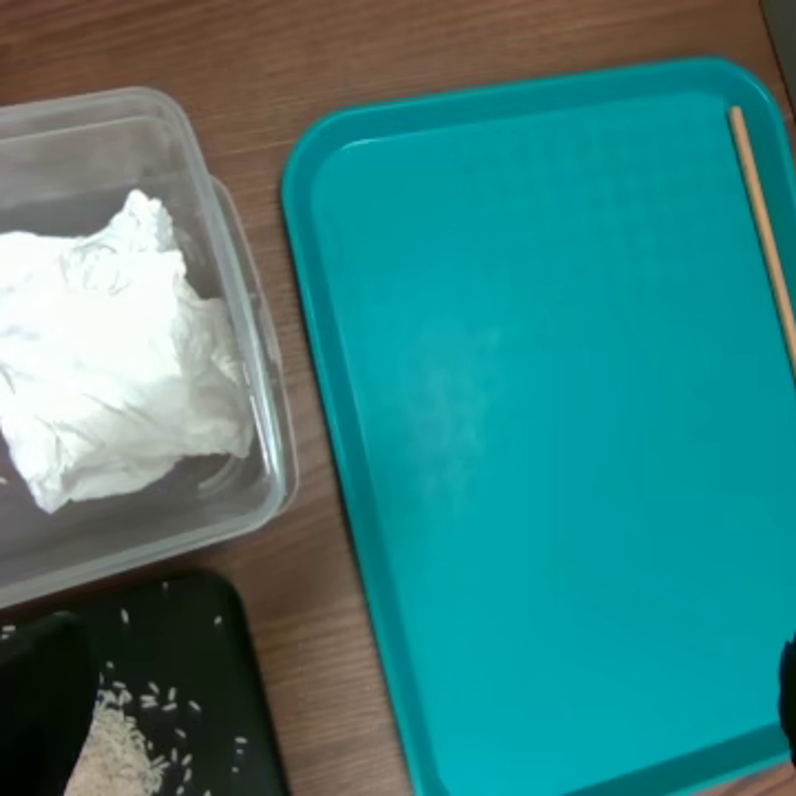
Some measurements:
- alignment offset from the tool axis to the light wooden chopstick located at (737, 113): 18.3 cm to the right, 3.7 cm up.
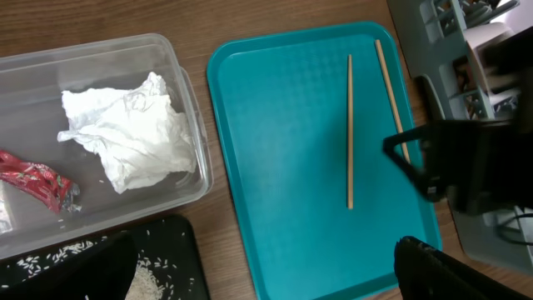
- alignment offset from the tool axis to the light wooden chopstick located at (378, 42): 18.2 cm to the right, 3.7 cm up.
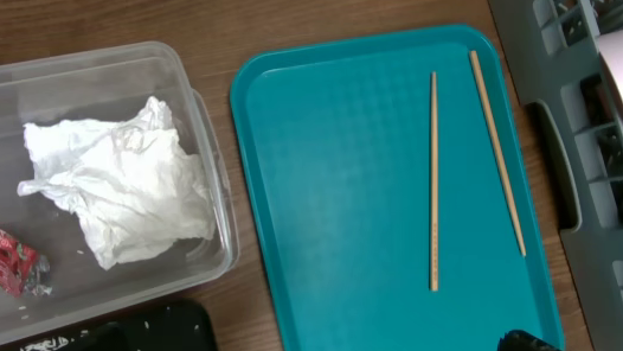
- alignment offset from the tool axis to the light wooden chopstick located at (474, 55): 18.2 cm to the right, 3.7 cm up.
